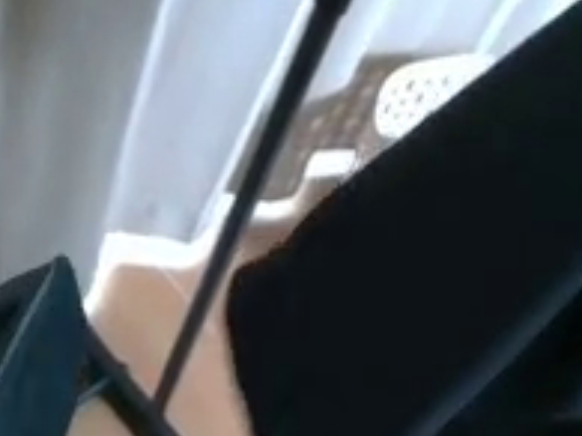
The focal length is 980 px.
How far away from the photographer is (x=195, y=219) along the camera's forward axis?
1474mm

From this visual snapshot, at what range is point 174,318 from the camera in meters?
1.447

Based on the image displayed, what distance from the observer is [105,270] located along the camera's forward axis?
1.463m

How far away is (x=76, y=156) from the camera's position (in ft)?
3.723

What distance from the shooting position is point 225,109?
1295mm

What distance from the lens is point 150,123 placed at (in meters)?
1.222

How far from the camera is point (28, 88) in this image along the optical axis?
1022 mm

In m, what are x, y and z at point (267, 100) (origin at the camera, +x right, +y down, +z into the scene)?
(-0.027, -0.154, 1.334)

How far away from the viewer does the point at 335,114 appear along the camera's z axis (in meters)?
1.498

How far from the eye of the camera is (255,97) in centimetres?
130.6
